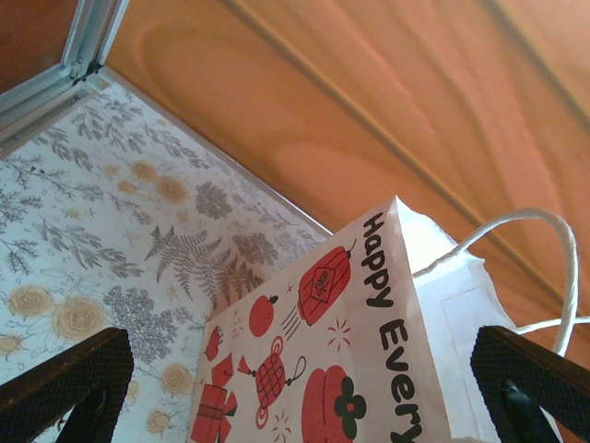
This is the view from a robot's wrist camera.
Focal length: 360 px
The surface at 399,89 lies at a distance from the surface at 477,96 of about one hundred five millimetres.
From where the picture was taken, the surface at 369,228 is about two hundred forty-three millimetres away.
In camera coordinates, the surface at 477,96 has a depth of four hundred eighty-two millimetres.
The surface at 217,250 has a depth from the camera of four hundred sixty-one millimetres.
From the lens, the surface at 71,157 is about three hundred ninety-six millimetres away.
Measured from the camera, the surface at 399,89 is four hundred ninety-three millimetres away.
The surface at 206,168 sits five hundred twenty-five millimetres from the camera.
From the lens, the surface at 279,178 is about six hundred twenty millimetres away.
